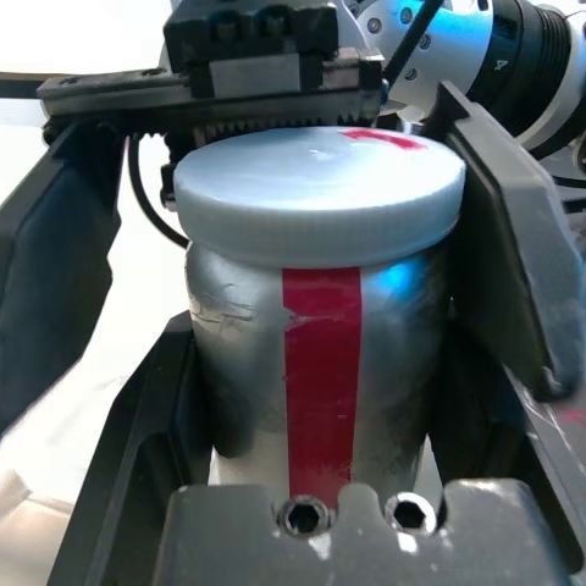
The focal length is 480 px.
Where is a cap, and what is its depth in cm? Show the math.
Position in the image: (325, 195)
Endpoints: (176, 197), (460, 197)
Apparent span = 460 - 176 = 284 px
Real span ≈ 5.3 cm
Distance = focal length × real span / apparent span = 480 × 5.3 / 284 = 9.0 cm
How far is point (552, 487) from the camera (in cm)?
7.2
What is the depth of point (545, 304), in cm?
7.0
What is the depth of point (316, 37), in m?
0.106
